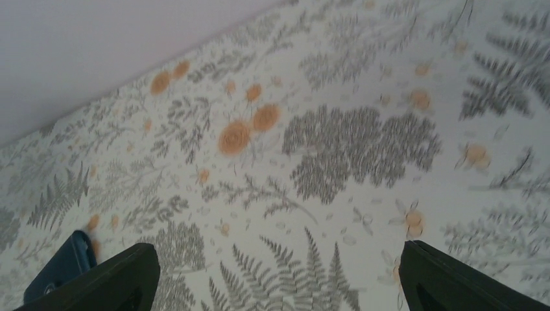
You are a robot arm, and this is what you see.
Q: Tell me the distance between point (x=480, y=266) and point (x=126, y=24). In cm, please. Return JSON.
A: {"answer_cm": 43.0}
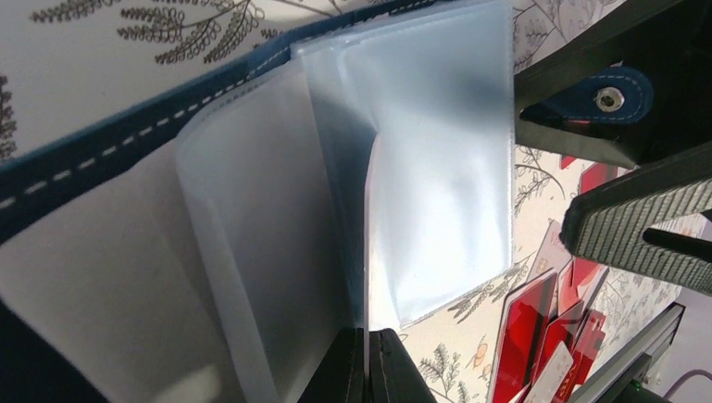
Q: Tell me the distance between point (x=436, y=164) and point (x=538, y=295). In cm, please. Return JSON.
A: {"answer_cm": 15.5}
